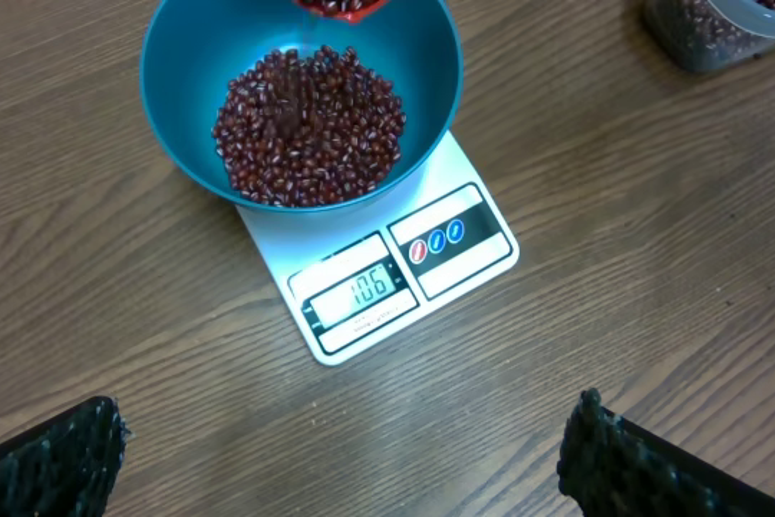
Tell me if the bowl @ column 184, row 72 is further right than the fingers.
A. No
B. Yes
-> A. No
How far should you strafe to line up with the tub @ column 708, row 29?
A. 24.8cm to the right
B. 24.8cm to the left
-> A. 24.8cm to the right
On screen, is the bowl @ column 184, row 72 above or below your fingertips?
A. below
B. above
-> B. above
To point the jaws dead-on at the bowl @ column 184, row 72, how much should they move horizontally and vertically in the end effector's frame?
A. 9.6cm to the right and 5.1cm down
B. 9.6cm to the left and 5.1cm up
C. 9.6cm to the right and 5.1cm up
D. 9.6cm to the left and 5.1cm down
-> B. 9.6cm to the left and 5.1cm up
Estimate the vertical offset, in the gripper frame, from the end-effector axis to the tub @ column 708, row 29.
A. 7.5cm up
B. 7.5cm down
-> A. 7.5cm up
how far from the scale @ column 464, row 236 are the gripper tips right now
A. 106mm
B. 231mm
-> B. 231mm
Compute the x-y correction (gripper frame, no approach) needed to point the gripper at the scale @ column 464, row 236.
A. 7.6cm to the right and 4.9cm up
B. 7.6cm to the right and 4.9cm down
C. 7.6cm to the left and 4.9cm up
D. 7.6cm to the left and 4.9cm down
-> B. 7.6cm to the right and 4.9cm down
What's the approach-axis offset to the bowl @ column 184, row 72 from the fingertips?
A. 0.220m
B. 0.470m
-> A. 0.220m
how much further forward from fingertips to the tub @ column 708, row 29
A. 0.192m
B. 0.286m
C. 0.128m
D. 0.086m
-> B. 0.286m
